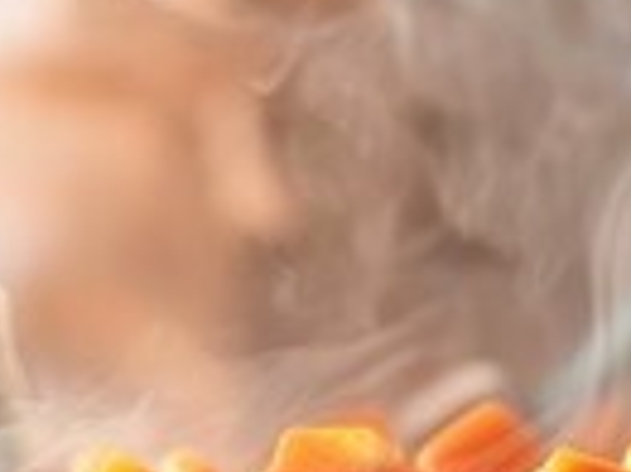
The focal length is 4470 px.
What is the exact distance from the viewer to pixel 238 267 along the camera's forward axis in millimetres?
1918

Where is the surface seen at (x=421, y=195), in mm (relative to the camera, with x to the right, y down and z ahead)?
(44, -17, 1852)

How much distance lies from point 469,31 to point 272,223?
12 cm

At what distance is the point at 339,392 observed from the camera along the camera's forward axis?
63.2 inches

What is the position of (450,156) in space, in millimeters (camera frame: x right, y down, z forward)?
(56, -33, 1848)

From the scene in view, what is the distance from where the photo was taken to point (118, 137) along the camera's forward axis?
1935 mm

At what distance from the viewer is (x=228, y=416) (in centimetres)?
142

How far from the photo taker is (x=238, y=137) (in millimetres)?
1922

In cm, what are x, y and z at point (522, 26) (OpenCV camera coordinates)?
(9, -9, 189)

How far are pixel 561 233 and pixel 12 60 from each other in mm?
272

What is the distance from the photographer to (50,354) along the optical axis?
195 centimetres

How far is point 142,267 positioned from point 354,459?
36.7 inches

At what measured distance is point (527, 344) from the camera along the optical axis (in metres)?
1.78

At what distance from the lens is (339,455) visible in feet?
3.33

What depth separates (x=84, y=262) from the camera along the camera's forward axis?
1.95m
